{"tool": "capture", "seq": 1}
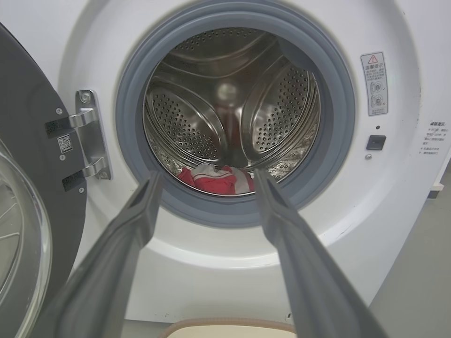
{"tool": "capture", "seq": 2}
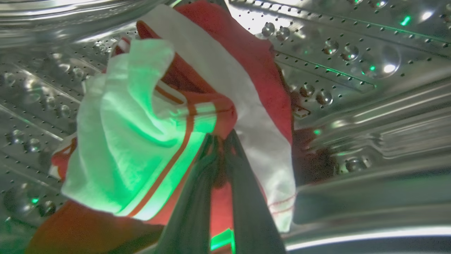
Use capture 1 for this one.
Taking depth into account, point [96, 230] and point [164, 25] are 345 millimetres apart.
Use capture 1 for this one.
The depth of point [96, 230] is 397 millimetres.
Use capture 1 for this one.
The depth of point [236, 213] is 417 millimetres.
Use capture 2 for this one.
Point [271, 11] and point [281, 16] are 20 millimetres apart.
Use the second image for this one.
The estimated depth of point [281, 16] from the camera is 296 millimetres.
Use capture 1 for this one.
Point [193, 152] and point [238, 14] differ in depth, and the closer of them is point [238, 14].
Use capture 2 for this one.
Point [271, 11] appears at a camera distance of 300 millimetres.
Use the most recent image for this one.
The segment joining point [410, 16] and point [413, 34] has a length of 25 millimetres.
